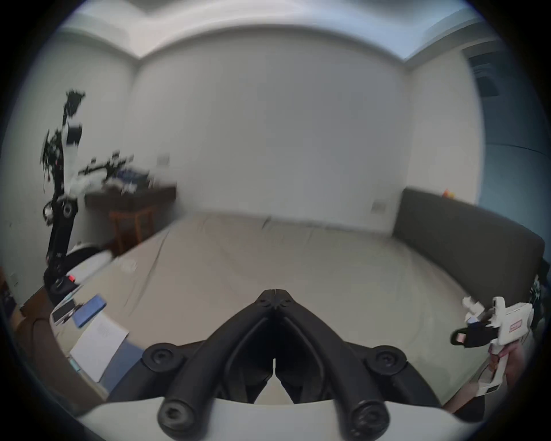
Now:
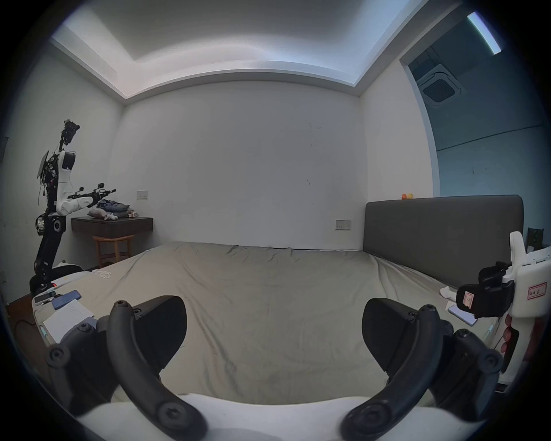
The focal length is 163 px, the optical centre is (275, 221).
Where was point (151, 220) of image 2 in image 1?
[173, 188]
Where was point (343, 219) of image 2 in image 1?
[379, 201]
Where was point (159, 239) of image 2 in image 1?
[184, 206]
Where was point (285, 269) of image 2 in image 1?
[327, 254]
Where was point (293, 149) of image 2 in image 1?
[337, 119]
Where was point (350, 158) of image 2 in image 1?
[394, 138]
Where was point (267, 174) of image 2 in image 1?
[307, 143]
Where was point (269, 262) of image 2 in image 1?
[308, 243]
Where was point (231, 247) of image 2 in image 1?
[264, 221]
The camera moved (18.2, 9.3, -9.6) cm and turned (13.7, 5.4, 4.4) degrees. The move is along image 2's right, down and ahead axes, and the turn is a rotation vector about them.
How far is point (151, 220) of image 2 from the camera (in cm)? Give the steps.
Same point in image 1: (173, 188)
Lens distortion: too large to triangulate
Depth by eye ~ 141.5 cm
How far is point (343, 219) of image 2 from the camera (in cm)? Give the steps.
Same point in image 1: (379, 201)
Lens distortion: too large to triangulate
Depth by eye ~ 156.7 cm
